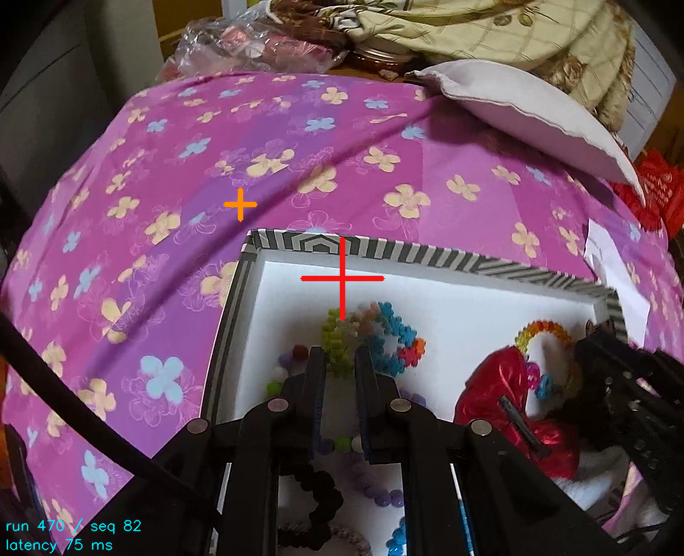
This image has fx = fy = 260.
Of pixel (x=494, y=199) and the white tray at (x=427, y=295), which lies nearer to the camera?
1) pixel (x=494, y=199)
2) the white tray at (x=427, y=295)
2) the white tray at (x=427, y=295)
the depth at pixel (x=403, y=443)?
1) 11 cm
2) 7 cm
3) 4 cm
2) 7 cm
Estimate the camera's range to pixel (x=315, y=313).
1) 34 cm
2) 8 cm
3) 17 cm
3) 17 cm
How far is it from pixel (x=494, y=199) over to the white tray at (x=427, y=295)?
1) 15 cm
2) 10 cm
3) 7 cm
1) 15 cm
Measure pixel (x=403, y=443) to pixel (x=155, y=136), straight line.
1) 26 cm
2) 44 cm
2) 44 cm
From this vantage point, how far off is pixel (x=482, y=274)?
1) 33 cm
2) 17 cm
2) 17 cm
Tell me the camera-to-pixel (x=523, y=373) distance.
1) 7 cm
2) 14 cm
2) 14 cm
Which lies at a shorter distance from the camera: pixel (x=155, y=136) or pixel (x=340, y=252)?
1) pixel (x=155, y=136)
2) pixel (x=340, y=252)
2) pixel (x=340, y=252)
